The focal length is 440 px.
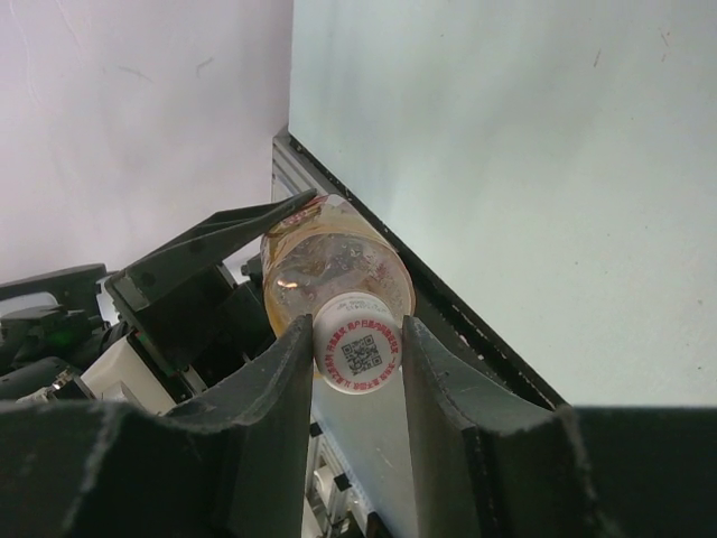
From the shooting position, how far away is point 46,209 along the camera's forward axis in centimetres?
65.9

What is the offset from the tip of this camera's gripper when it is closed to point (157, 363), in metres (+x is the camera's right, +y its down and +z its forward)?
(-0.110, 0.033, 0.087)

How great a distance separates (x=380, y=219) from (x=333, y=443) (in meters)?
0.53

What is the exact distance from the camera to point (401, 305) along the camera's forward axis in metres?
0.19

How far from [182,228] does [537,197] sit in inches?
25.45

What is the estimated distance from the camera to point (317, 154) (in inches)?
25.42

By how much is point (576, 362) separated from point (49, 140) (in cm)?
71.0

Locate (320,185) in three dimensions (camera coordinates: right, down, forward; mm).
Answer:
(-63, -129, 653)

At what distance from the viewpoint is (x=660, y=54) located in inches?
9.71

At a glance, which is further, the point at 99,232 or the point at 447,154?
the point at 99,232

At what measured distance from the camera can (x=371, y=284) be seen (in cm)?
18.3

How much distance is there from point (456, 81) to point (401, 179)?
0.416 ft

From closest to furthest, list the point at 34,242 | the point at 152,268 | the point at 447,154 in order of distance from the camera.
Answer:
the point at 152,268 < the point at 447,154 < the point at 34,242

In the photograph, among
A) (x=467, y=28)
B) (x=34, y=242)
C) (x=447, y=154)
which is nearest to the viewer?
(x=467, y=28)

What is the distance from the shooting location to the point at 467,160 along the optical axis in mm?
394

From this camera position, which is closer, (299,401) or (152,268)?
(299,401)

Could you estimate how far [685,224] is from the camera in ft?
0.84

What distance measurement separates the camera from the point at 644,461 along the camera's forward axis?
3.1 cm

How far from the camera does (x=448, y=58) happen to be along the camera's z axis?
384 mm

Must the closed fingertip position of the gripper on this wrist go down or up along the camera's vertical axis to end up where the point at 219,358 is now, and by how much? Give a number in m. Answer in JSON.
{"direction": "down", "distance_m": 0.036}

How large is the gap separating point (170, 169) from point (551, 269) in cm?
61.7

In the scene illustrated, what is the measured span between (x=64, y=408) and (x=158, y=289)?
0.21m

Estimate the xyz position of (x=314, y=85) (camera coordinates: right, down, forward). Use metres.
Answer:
(-0.069, -0.259, 0.608)

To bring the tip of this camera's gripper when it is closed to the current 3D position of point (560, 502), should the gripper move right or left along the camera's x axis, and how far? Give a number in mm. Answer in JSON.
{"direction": "right", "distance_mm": 19}

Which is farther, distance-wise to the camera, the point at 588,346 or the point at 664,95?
the point at 588,346

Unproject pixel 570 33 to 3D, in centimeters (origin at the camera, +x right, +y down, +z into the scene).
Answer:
(13.8, -15.9, 28.8)

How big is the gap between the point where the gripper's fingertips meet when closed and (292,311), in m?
0.05
